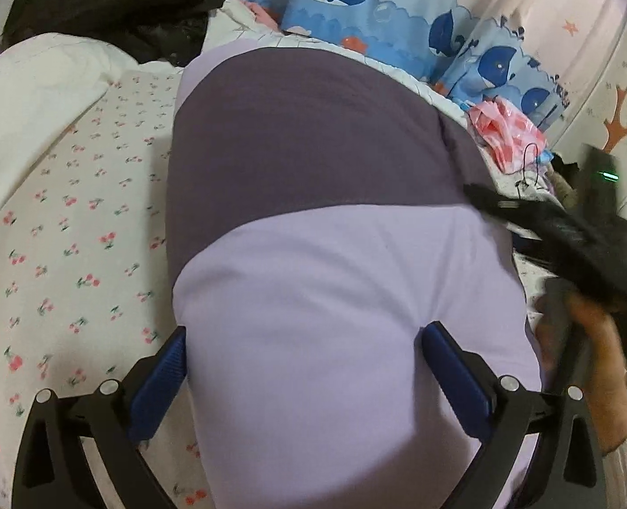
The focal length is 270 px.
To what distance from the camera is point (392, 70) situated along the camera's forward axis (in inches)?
30.17

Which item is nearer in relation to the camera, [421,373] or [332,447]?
[332,447]

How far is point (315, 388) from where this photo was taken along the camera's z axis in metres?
0.078

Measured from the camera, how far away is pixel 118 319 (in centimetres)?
15.2

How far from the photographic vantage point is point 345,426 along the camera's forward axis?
0.244ft

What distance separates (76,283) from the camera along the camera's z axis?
0.149 meters

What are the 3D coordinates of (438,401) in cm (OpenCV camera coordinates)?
(4.8, 5.6, 8.6)

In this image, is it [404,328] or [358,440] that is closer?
[358,440]

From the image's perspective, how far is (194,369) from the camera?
0.090 meters

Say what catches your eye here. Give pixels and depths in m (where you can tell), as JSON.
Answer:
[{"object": "cherry-print bed sheet", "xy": [62, 242]}, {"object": "pink cloth", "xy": [506, 131], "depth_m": 0.705}]

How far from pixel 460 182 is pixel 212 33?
2.279ft

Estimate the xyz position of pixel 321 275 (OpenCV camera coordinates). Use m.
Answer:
(0.003, 0.007, 0.095)

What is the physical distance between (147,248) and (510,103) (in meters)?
1.337

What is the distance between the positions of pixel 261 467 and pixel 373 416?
0.041 m

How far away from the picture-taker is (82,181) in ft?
0.645

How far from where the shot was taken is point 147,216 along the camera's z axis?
216 mm

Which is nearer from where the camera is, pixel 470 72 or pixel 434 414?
pixel 434 414

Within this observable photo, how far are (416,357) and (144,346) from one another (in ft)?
0.531
